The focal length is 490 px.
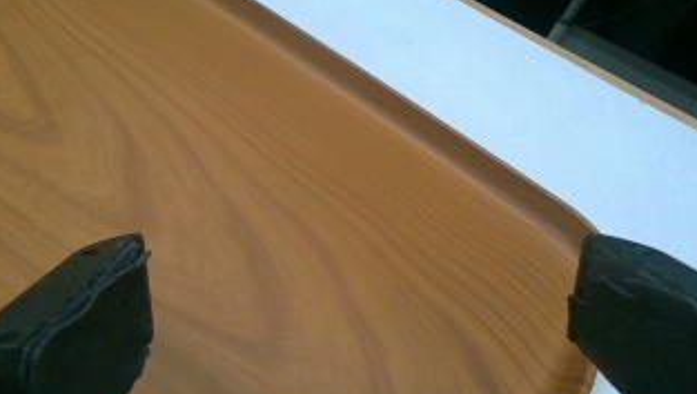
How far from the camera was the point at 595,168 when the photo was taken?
11.00 inches

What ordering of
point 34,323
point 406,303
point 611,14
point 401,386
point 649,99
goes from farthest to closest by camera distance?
point 611,14 → point 649,99 → point 406,303 → point 401,386 → point 34,323

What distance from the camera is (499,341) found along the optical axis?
6.15 inches

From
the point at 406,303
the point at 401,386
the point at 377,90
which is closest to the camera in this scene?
the point at 401,386

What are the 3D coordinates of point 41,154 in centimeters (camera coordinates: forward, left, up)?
(15.2, 10.0, 1.4)

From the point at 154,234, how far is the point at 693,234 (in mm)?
263

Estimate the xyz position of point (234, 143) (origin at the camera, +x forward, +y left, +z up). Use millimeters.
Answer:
(187, 44, 21)

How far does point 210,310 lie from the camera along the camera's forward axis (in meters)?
0.130

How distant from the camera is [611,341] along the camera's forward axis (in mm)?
82

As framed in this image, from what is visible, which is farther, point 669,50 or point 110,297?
point 669,50

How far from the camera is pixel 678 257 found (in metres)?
0.238

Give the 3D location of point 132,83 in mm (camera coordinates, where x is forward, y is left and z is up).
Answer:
(195, 89, 46)

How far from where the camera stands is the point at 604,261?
84 millimetres

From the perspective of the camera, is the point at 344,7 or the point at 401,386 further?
the point at 344,7

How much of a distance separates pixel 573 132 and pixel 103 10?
0.270 meters

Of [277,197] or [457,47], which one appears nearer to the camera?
[277,197]

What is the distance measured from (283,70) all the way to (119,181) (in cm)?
11.1

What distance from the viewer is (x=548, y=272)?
0.190 m

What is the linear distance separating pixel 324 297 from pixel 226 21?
0.179 metres

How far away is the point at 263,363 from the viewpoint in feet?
0.405

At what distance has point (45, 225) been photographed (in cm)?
13.3

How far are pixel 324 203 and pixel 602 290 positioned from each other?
0.108m

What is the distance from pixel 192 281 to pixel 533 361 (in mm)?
109
